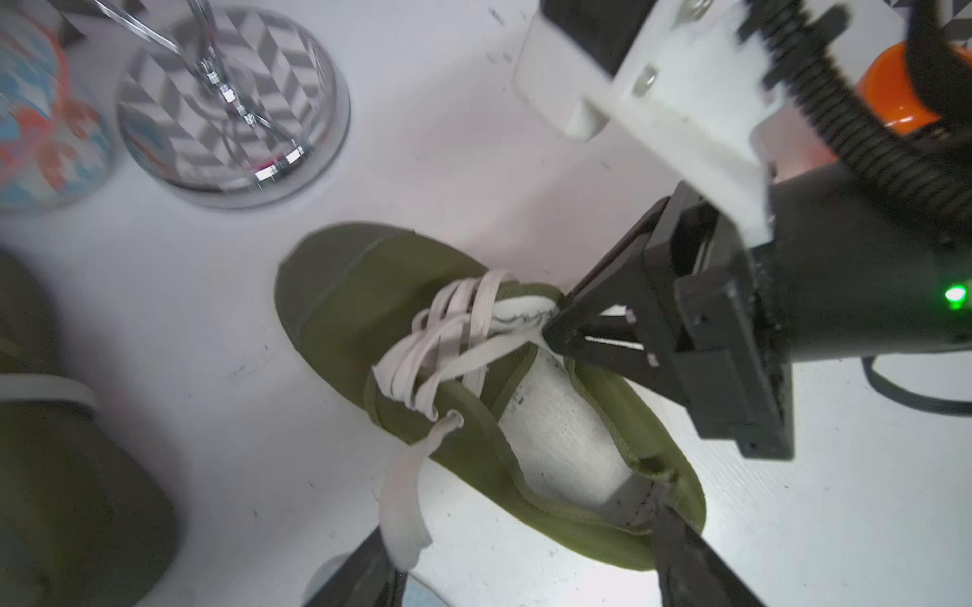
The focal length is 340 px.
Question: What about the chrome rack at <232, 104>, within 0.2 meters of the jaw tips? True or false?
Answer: false

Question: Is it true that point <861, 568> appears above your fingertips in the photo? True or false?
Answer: false

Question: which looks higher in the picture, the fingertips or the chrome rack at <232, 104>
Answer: the chrome rack at <232, 104>

